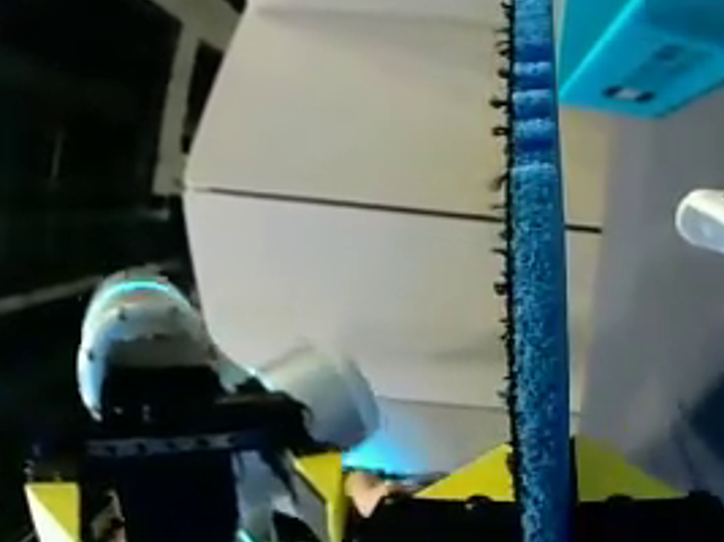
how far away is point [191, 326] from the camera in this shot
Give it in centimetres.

Close to 35.9 centimeters.

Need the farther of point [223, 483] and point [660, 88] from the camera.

Point [660, 88] is further away.

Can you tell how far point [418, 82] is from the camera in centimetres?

178.1 centimeters from the camera.

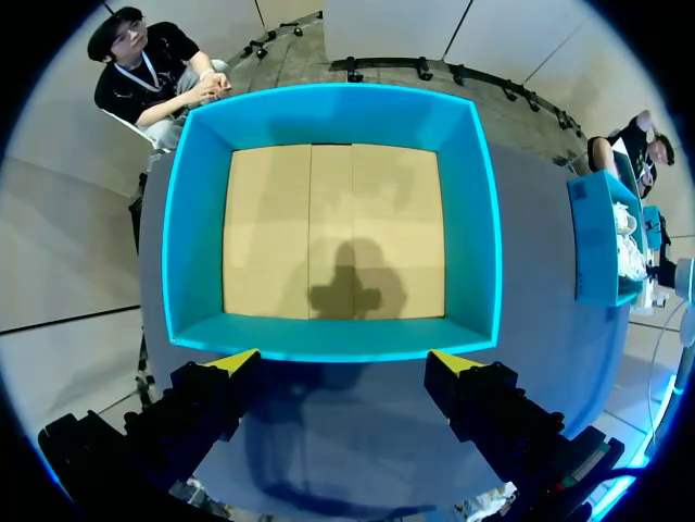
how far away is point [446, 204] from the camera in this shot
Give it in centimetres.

Close to 32.3 centimeters.

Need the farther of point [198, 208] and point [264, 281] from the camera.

Point [264, 281] is further away.

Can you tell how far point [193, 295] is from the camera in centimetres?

25.5 centimeters from the camera.

